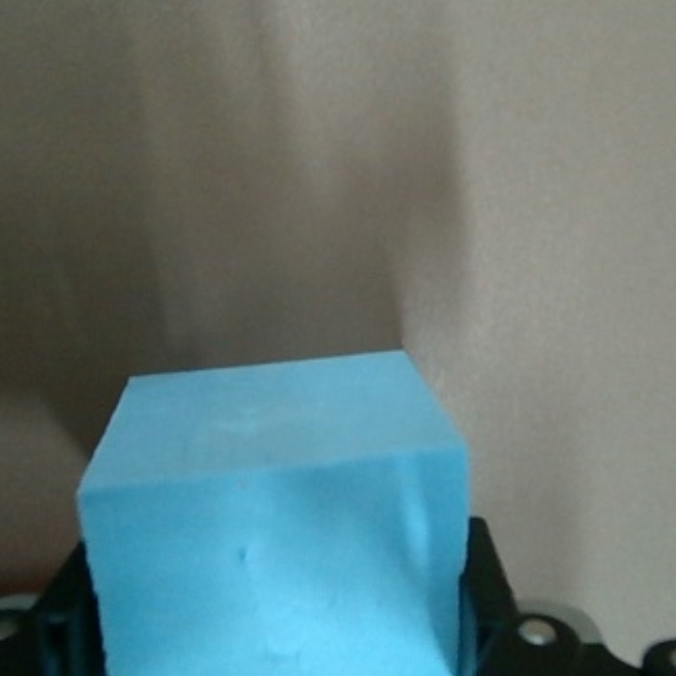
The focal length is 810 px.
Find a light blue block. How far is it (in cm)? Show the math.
Pixel: (277, 508)
Edges: (90, 559), (462, 559)
Apparent span = 462 − 90 = 372 px
True span ≈ 6.0 cm
Distance = focal length × true span ÷ apparent span = 810 × 6.0 ÷ 372 = 13.1 cm
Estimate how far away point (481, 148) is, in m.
0.168
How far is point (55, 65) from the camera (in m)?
0.153
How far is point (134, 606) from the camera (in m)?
0.126
